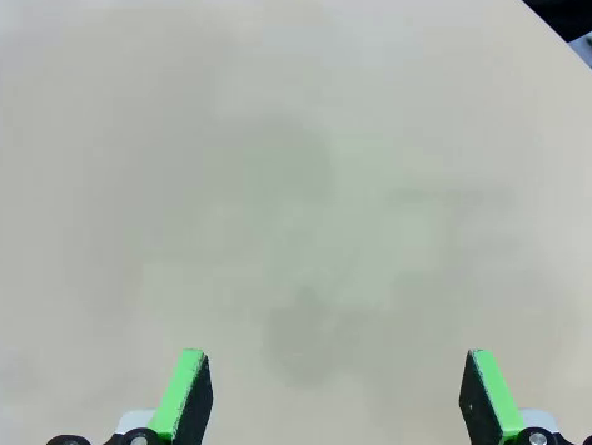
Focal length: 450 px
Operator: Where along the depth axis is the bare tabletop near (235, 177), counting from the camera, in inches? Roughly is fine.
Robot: about 10 in
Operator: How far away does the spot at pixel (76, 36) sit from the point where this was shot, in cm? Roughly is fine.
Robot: about 27 cm
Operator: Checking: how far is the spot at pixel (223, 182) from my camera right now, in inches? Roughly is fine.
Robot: about 10 in
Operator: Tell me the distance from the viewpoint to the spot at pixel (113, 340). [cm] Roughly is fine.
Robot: about 24 cm
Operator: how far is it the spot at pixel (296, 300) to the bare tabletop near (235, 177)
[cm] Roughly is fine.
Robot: about 8 cm
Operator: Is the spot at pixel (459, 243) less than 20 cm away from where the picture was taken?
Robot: no
